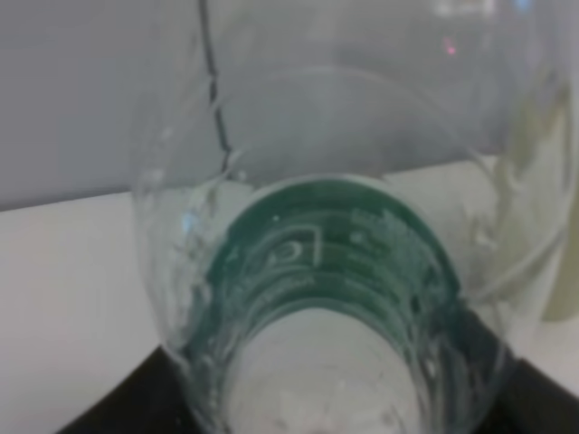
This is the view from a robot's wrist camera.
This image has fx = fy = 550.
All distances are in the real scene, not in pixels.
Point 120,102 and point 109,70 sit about 2.0 cm from each other.
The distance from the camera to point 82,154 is 34.8 cm.
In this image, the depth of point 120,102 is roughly 33.3 cm.
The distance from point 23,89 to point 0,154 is 4.7 cm.
